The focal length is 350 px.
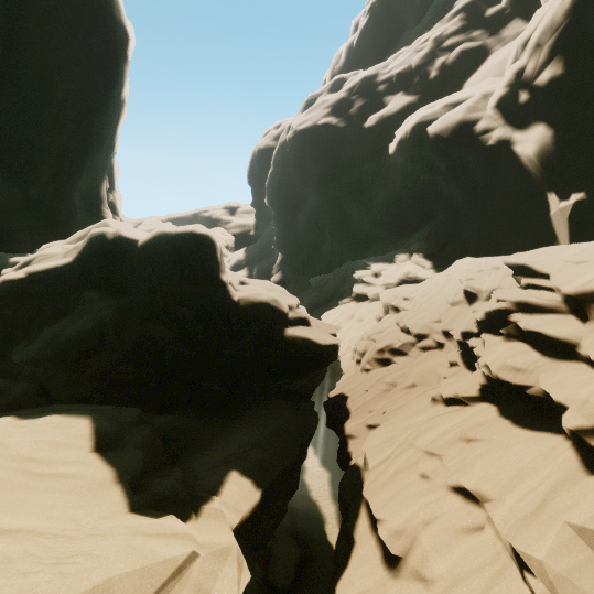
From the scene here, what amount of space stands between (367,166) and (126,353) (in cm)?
3985

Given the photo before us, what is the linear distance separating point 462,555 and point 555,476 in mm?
2010

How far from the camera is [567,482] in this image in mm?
5321

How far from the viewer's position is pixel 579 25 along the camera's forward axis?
20628 mm

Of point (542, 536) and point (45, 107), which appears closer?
point (542, 536)

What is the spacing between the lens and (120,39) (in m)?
22.9

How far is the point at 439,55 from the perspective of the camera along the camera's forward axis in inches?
1650

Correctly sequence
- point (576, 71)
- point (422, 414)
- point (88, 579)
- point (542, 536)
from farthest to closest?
point (576, 71) > point (422, 414) > point (542, 536) > point (88, 579)

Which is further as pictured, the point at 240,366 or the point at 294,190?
the point at 294,190

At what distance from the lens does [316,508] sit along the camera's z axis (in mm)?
22054

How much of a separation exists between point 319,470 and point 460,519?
2146 cm

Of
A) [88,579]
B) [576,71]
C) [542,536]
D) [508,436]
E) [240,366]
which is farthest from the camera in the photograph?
[576,71]

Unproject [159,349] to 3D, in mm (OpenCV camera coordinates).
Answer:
(-3764, 1468, 9842)

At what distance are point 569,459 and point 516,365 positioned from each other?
7.76 ft

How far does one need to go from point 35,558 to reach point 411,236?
114ft

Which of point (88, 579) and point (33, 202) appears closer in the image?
point (88, 579)

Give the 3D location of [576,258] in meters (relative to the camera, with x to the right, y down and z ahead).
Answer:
(7.58, -1.03, 9.23)

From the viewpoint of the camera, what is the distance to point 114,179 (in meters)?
33.9

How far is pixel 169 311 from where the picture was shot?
34.5ft

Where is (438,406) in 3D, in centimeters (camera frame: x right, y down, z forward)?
(387, 299, 942)

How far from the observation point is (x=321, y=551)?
18897 millimetres

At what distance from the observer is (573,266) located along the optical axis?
29.8ft

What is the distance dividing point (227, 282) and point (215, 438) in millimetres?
4181
